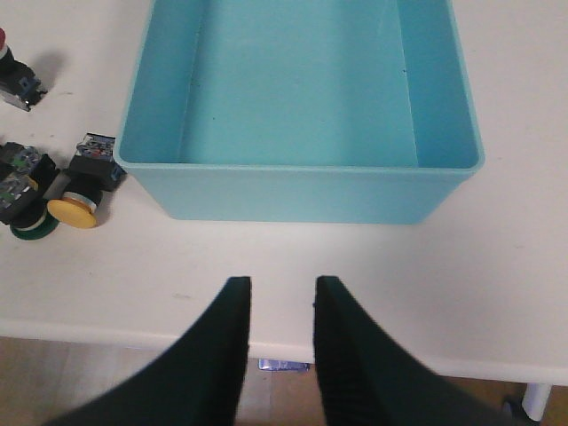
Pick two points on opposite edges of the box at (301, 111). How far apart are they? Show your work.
Physical span: about 23.0 cm
Edges: (126, 111), (473, 111)
Apparent span = 473 - 126 = 347 px
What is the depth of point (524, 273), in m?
0.346
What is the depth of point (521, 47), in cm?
45.1
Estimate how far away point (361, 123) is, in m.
0.403
